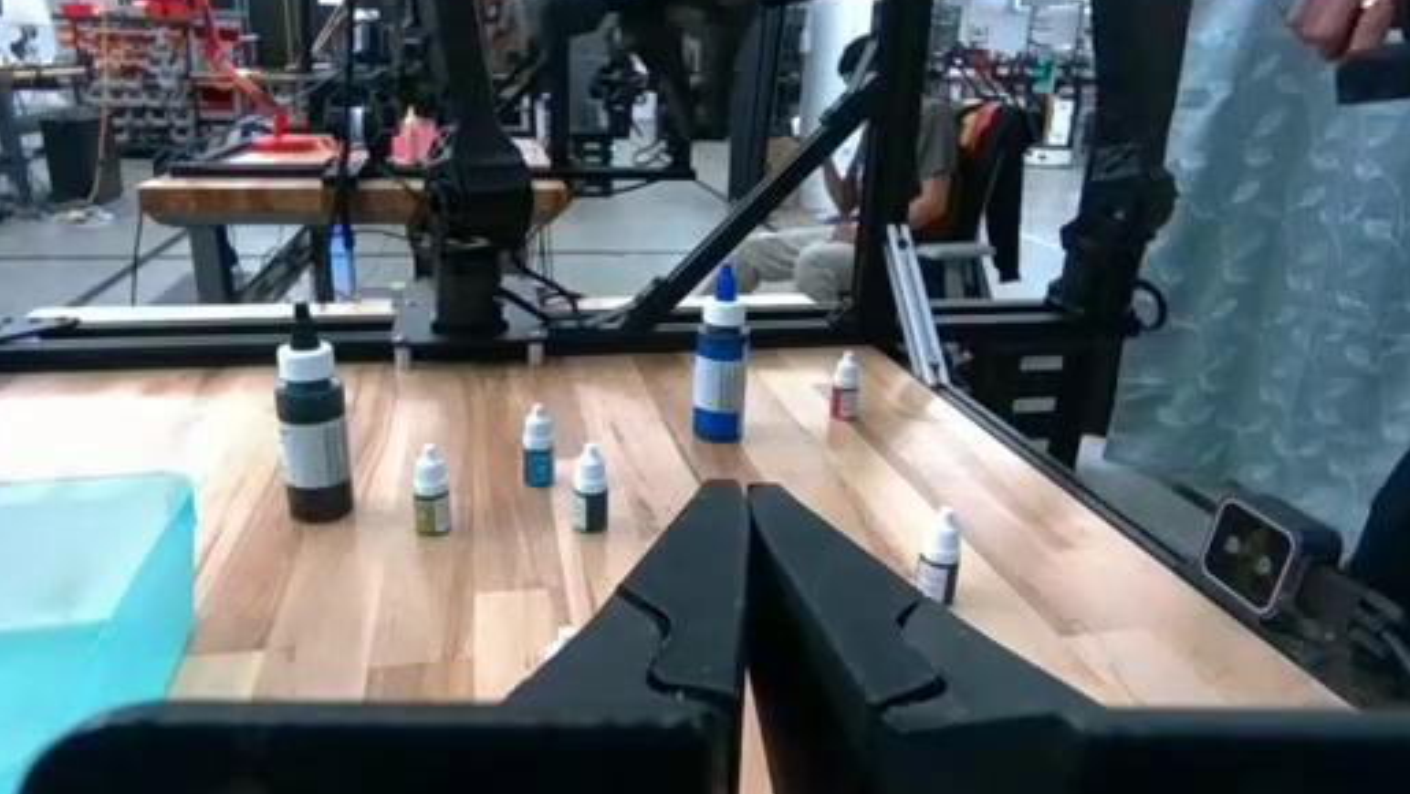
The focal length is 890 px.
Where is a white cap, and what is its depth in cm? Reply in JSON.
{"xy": [592, 466], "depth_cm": 49.2}
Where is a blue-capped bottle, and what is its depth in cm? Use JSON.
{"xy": [718, 354], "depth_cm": 58.8}
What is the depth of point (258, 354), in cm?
72.8
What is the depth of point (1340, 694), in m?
0.373
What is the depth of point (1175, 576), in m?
0.464
